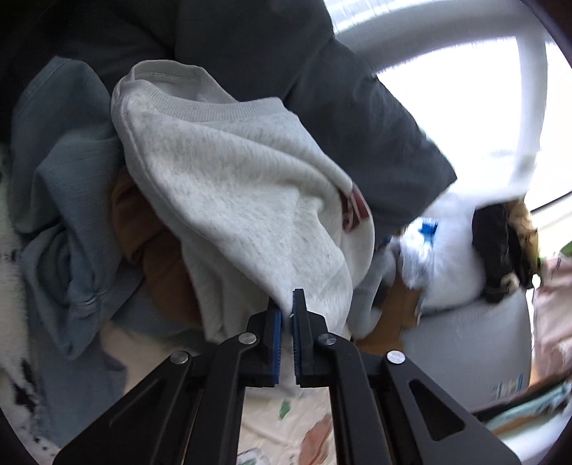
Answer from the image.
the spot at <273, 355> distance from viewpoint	73 millimeters
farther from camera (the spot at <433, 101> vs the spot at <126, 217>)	The spot at <433, 101>
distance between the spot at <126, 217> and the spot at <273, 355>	167 millimeters
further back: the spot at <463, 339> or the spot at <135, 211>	The spot at <463, 339>
